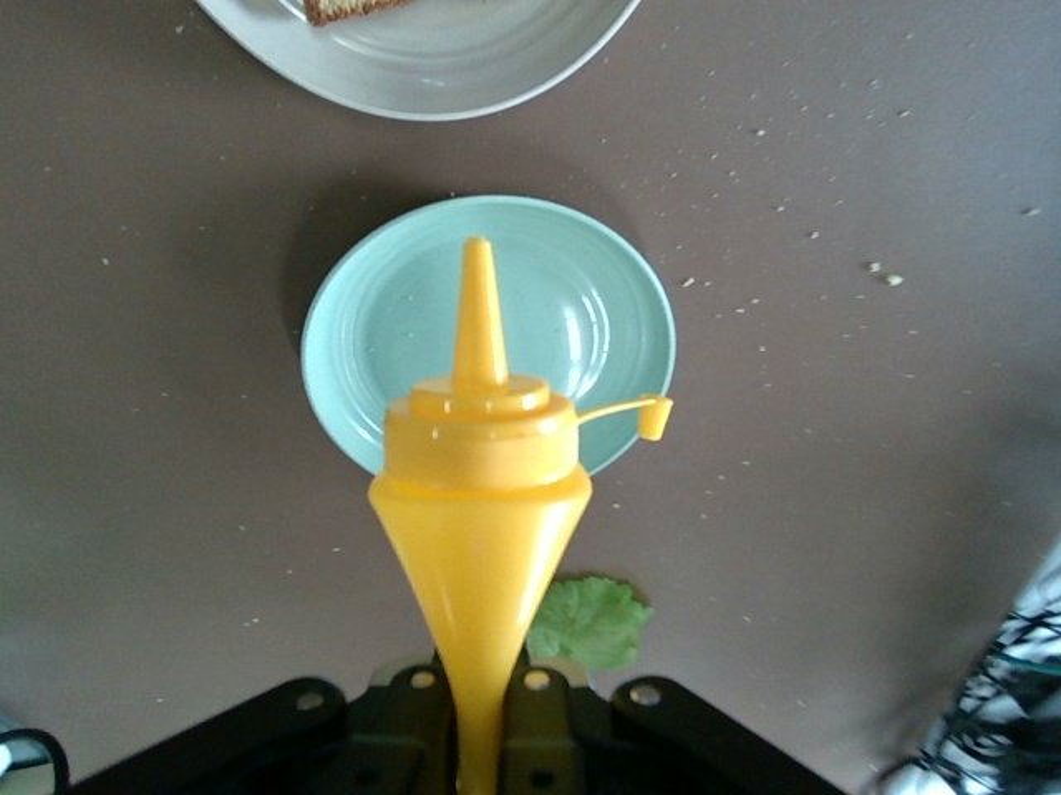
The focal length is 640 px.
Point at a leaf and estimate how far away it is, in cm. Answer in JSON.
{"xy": [591, 620], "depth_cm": 53.3}
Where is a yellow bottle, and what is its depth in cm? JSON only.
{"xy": [481, 489], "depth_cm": 11.1}
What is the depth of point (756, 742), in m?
0.099
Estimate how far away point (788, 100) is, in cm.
29.8
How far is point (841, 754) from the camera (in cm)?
80.6
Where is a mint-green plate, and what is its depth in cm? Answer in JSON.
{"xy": [587, 318], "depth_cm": 35.3}
